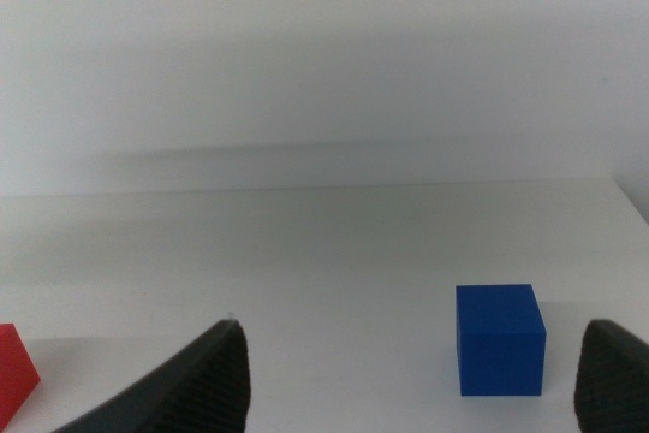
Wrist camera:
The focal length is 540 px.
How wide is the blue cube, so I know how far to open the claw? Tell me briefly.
Probably around 5.1 cm.
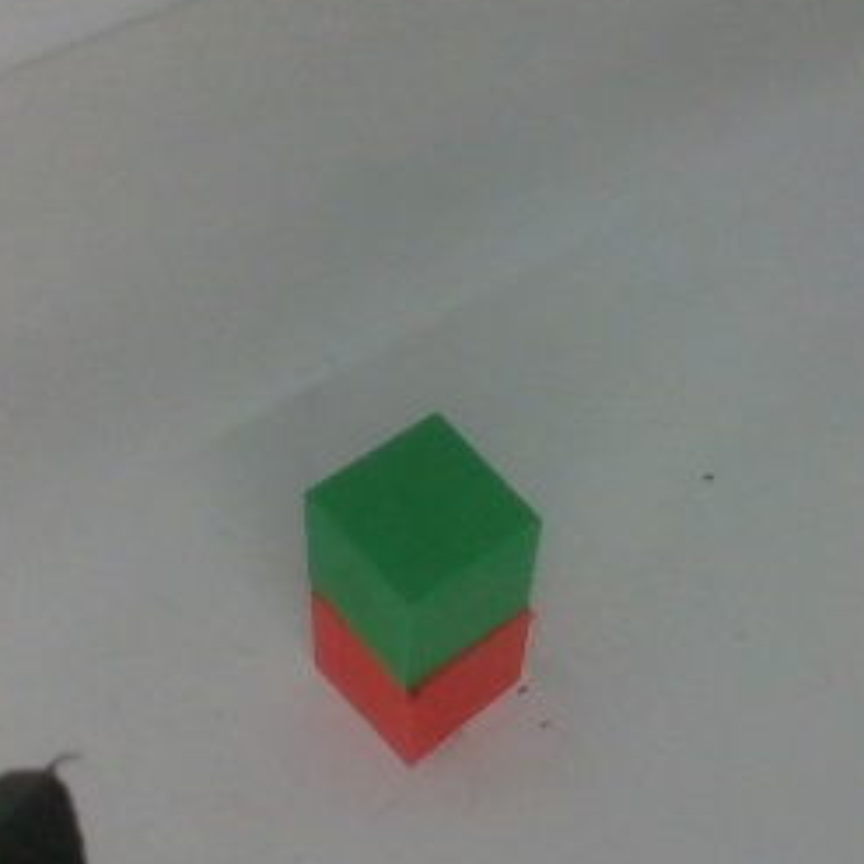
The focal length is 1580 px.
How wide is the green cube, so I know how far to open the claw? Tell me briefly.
Probably around 6.5 cm.
